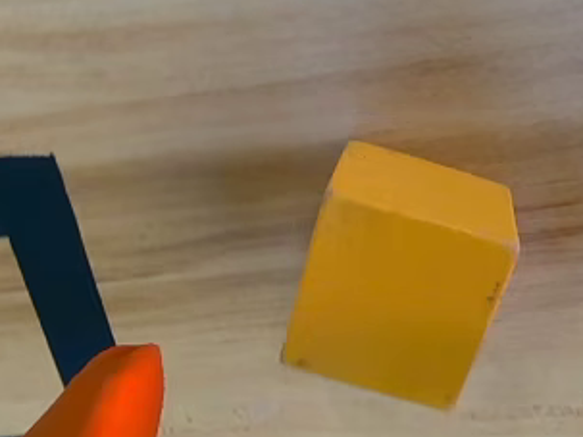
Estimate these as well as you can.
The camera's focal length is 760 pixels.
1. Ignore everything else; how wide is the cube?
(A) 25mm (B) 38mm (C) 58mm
B
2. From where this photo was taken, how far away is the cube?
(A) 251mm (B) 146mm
B
